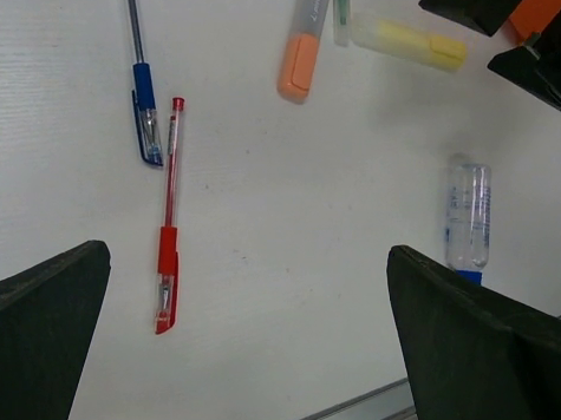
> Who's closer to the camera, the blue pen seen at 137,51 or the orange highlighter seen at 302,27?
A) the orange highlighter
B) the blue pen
B)
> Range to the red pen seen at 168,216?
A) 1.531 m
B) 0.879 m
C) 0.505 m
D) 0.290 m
D)
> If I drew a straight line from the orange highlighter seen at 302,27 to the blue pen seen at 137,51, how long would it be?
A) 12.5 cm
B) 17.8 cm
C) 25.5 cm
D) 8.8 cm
A)
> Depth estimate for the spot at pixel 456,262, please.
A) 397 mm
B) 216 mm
A)
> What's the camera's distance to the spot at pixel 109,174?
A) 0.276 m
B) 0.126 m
A)
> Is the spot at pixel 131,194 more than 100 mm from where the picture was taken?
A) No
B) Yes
B)
